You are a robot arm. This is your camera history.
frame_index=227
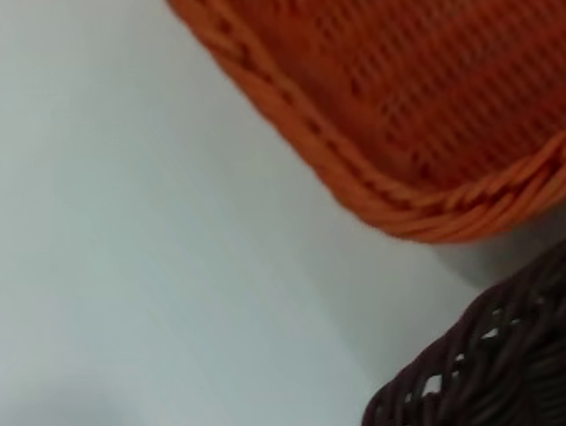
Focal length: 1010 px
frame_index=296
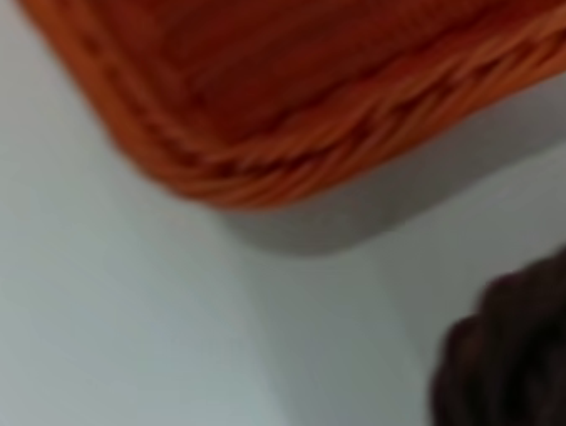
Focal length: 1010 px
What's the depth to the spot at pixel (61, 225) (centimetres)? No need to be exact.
31
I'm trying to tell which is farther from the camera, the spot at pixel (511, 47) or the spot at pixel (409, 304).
spot at pixel (409, 304)
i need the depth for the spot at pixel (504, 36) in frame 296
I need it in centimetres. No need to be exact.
26
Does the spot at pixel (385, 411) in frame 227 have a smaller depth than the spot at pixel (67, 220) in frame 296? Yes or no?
yes
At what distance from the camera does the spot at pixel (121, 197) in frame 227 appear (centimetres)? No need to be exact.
39
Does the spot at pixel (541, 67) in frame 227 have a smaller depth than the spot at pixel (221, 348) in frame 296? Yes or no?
no
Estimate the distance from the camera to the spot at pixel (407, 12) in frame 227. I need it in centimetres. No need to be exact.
39
